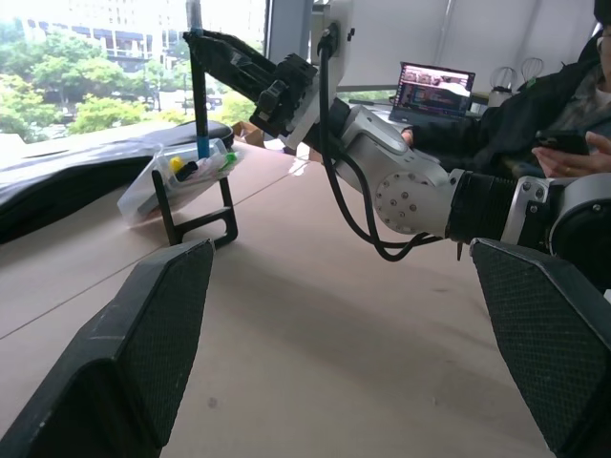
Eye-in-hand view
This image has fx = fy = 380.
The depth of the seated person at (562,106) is 93.2cm.
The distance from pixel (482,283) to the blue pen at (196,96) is 26.9cm.
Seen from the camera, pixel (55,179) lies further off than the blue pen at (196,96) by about 8.6cm.
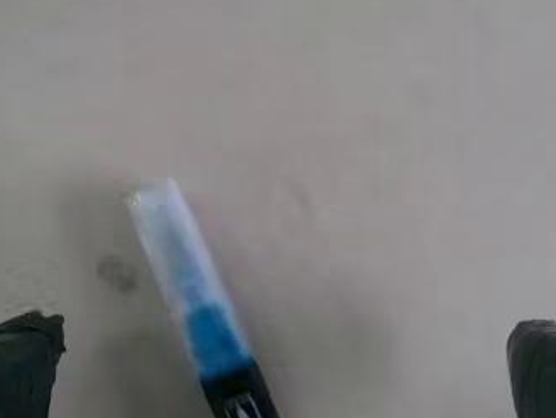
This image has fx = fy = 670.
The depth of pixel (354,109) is 12.8cm.
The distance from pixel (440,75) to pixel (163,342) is 7.1cm.
